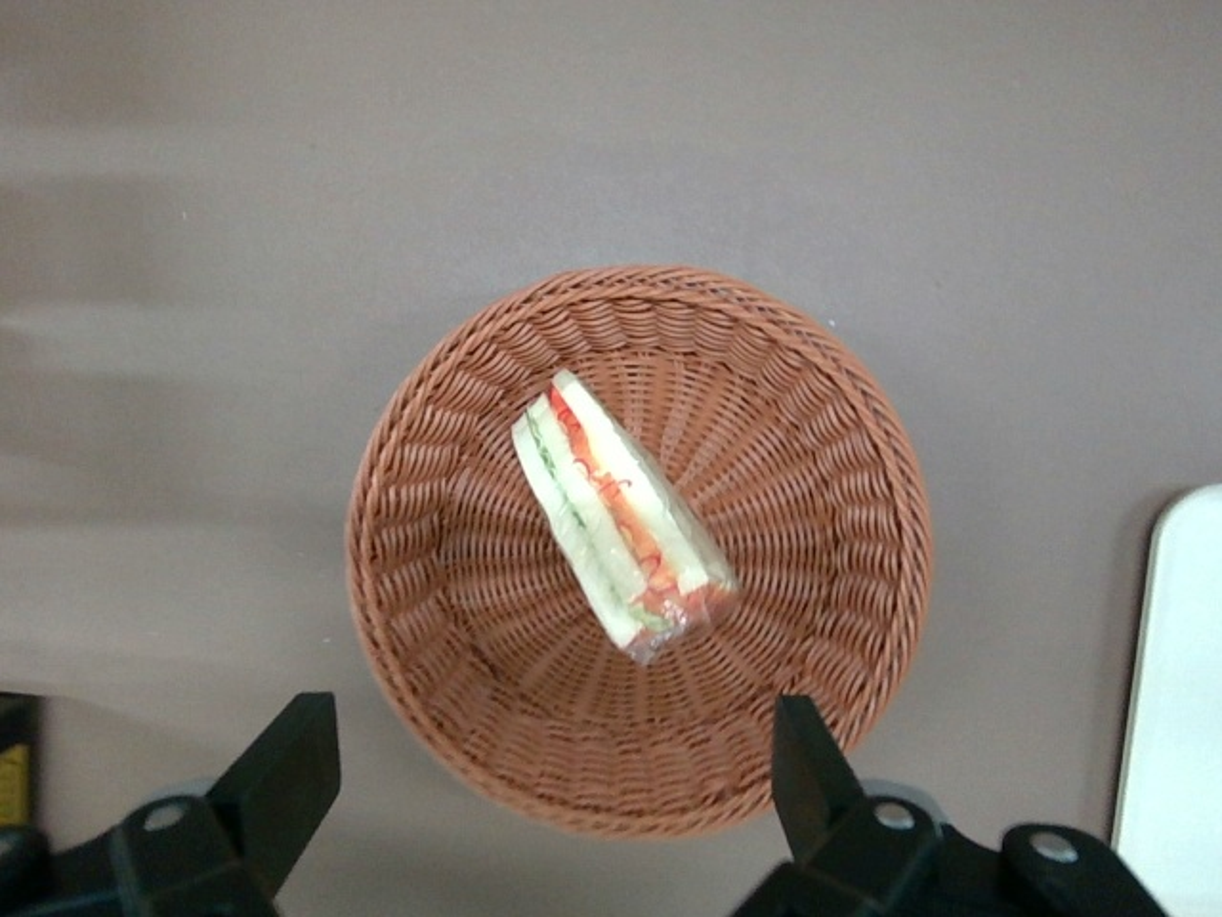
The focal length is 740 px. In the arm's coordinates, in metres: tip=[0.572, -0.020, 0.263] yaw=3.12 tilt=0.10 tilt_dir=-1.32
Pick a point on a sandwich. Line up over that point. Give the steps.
Sandwich: pixel (615, 512)
Where the gripper would land: (595, 571)
Offset right in the picture ≈ 0.009 m
Offset up in the picture ≈ 0.023 m
Picture right, in the arm's axes = (cos(yaw), sin(yaw)) = (cos(3.12), sin(3.12)) = (-1.000, 0.022)
Picture up, in the arm's axes = (-sin(yaw), cos(yaw)) = (-0.022, -1.000)
Move = offset right · picture right + offset up · picture up = 0.009 · (-1.000, 0.022) + 0.023 · (-0.022, -1.000) = (-0.010, -0.023) m
New position = tip + move = (0.572, -0.020) + (-0.010, -0.023) = (0.562, -0.043) m
Length of the move = √((-0.010)² + (-0.023)²) = 0.025 m
Lined up already (within 0.02 m)? 0.025 ≥ 0.02, so no
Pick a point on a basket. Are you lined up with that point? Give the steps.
Basket: pixel (802, 440)
Where the gripper would land: (595, 571)
Offset right in the picture ≈ 0.109 m
Offset up in the picture ≈ 0.050 m
Picture right, in the arm's axes = (cos(yaw), sin(yaw)) = (cos(3.12), sin(3.12)) = (-1.000, 0.022)
Picture up, in the arm's axes = (-sin(yaw), cos(yaw)) = (-0.022, -1.000)
Move = offset right · picture right + offset up · picture up = 0.109 · (-1.000, 0.022) + 0.050 · (-0.022, -1.000) = (-0.110, -0.048) m
New position = tip + move = (0.572, -0.020) + (-0.110, -0.048) = (0.462, -0.068) m
Length of the move = √((-0.110)² + (-0.048)²) = 0.120 m
Lined up (within 0.02 m)? 0.120 ≥ 0.02, so no
